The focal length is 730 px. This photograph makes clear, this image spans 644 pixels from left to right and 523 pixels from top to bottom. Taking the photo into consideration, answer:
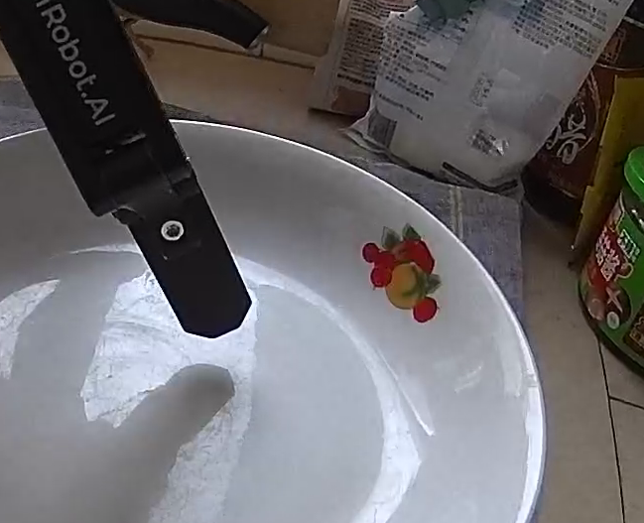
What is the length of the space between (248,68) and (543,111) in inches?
8.24

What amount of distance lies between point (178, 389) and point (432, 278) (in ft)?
0.23

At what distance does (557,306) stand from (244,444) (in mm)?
239

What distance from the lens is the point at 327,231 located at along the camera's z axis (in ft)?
0.68

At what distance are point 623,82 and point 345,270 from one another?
8.51 inches

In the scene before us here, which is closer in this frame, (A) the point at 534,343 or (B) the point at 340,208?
(B) the point at 340,208

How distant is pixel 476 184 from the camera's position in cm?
39.4

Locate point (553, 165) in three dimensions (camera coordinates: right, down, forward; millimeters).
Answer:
(132, -58, 405)

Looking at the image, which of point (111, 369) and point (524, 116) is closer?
point (111, 369)

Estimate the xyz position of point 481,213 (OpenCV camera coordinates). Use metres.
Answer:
(0.082, -0.026, 0.374)

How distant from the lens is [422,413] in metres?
0.17

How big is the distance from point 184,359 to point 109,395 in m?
0.02

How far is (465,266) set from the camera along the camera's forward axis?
0.19m

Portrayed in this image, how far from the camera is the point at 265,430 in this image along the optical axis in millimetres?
162

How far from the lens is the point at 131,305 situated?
0.18 meters

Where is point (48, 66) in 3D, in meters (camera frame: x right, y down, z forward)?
(-0.043, -0.034, 0.113)

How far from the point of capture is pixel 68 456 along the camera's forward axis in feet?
0.47

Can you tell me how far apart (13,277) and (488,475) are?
12.2 cm

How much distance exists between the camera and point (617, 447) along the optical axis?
28.8cm

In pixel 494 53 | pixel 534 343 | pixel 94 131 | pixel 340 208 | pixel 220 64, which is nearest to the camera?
pixel 94 131

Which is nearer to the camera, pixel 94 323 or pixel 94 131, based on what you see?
pixel 94 131

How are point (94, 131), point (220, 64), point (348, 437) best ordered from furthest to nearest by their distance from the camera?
1. point (220, 64)
2. point (348, 437)
3. point (94, 131)

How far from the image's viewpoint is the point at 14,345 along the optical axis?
159mm
